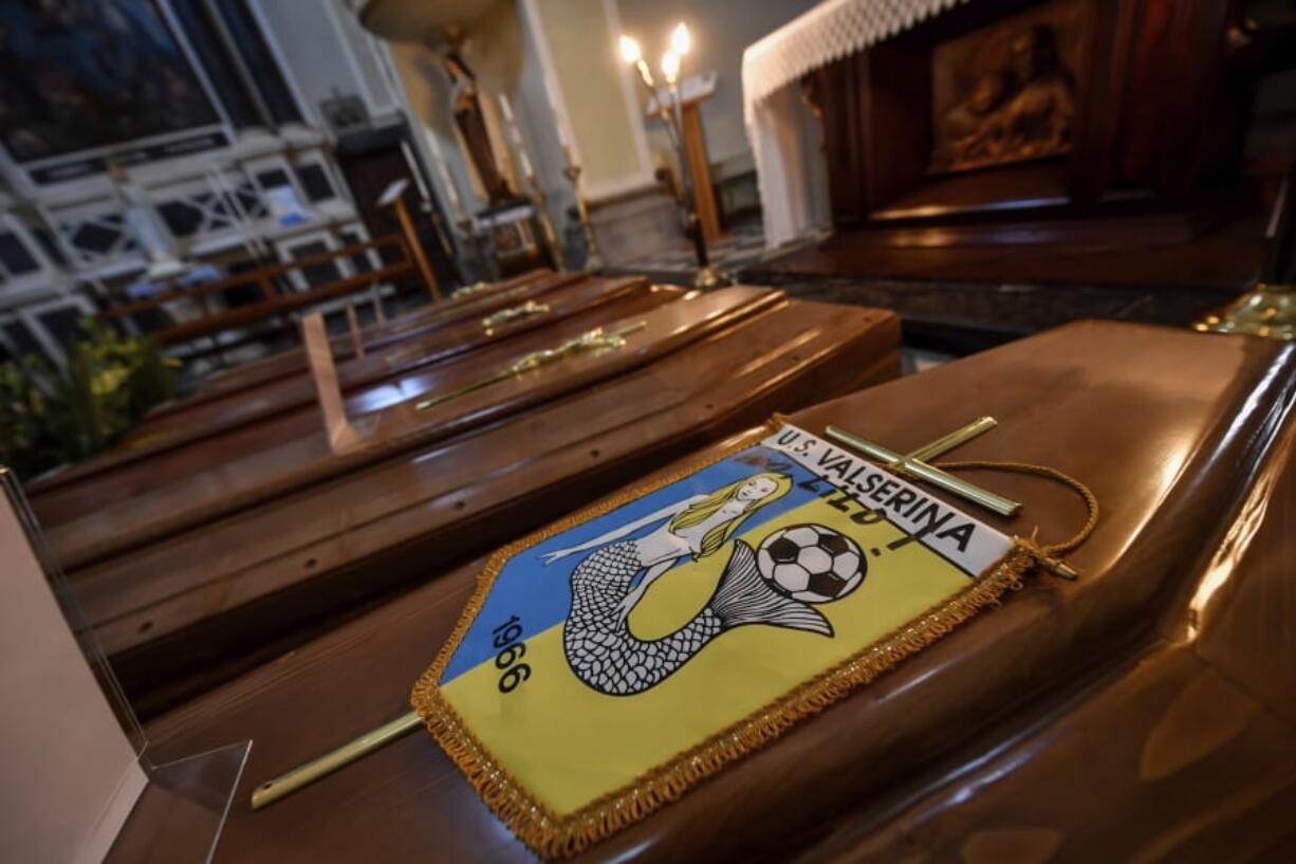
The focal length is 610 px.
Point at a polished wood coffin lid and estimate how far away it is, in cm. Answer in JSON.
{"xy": [452, 475], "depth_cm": 85.9}
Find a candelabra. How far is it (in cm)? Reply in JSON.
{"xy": [677, 135], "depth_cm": 242.1}
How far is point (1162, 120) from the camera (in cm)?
188.4
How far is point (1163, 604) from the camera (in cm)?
44.8
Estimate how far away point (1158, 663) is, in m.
0.43
